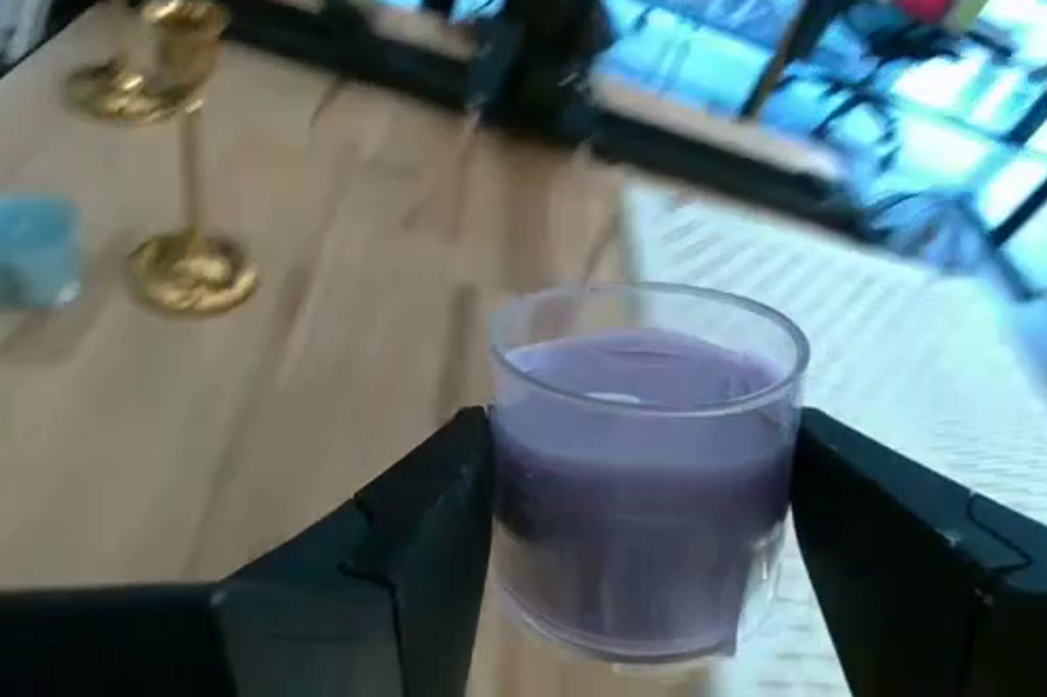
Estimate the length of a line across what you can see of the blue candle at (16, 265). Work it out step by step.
Physical span ≈ 5.9 cm
Endpoints: (16, 194), (16, 308)
Span in pixels = 308 − 194 = 114 px
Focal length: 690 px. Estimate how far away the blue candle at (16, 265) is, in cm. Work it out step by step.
Depth = focal length × physical span ÷ span in pixels = 690 × 5.9 ÷ 114 = 35.7 cm
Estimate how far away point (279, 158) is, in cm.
50.0
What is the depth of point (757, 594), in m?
0.102
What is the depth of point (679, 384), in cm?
10.5
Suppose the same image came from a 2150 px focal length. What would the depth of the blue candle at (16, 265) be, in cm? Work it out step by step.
Depth = focal length × physical span ÷ span in pixels = 2150 × 5.9 ÷ 114 = 111.3 cm
